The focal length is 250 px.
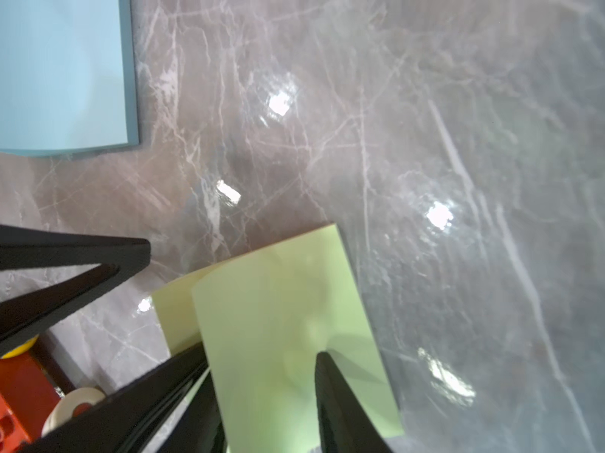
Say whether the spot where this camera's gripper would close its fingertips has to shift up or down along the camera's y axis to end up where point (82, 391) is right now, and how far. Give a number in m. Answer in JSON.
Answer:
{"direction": "down", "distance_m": 0.037}

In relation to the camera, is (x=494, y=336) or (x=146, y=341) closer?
(x=494, y=336)

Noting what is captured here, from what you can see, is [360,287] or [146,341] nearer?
[360,287]

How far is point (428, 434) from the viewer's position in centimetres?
10.7

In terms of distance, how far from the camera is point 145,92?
11.5cm

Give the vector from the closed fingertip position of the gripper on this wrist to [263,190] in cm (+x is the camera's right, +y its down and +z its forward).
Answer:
(-0.7, -6.3, 1.4)

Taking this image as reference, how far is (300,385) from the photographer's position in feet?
0.329

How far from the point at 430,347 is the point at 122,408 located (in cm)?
10.2

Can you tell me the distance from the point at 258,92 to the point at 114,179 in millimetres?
88

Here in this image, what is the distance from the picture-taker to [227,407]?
0.264 ft

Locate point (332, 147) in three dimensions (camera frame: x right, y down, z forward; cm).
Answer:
(1.1, -3.0, 10.3)

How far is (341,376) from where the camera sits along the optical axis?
0.082m

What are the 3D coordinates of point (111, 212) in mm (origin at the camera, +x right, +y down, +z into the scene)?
(-103, -7, 125)

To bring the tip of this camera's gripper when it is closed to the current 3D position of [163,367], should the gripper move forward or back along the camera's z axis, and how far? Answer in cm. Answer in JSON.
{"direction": "back", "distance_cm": 2.4}

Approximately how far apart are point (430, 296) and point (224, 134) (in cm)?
10.4

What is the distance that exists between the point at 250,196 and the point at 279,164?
0.060 ft

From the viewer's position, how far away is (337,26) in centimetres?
9.8

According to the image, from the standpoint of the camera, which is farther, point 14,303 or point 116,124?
point 116,124

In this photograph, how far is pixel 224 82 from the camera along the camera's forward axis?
10.8 cm

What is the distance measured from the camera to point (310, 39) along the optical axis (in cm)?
10.0

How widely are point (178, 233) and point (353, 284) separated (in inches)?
3.31

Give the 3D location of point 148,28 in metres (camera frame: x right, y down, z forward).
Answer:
(-0.074, -0.089, 0.112)

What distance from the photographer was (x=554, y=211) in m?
0.093

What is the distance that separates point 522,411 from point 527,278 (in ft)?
0.146

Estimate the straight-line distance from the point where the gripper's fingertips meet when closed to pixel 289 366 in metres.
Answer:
0.006
